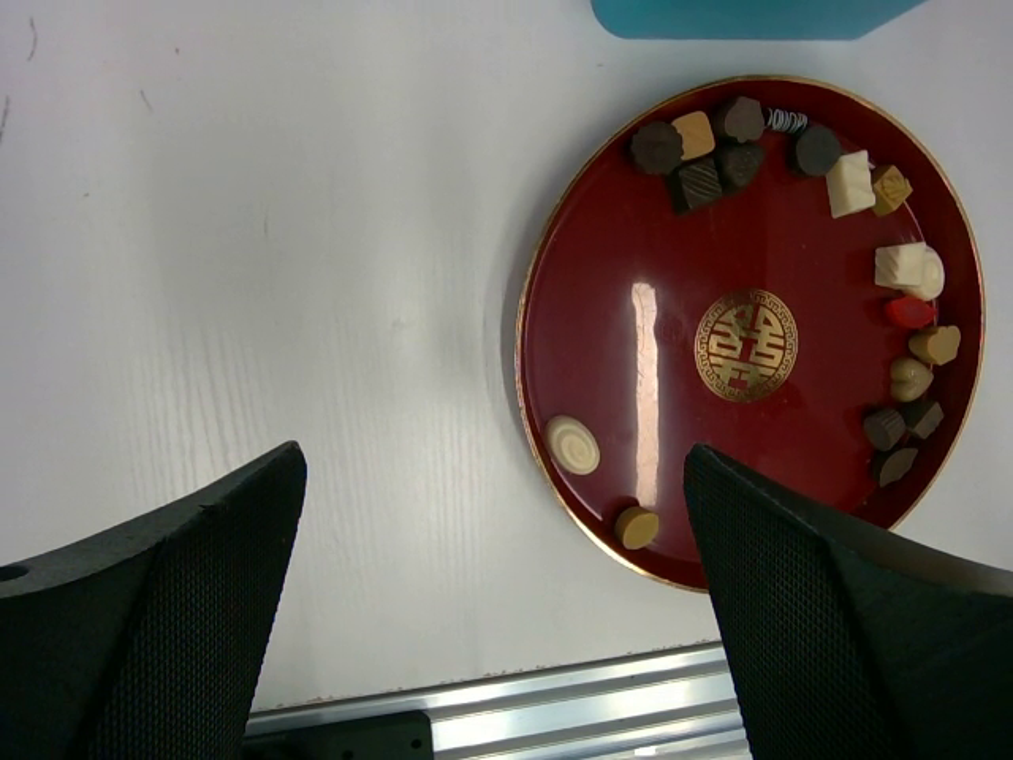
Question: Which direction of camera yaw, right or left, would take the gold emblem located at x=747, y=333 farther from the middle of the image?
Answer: left

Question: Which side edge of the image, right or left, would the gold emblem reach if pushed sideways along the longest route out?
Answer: left

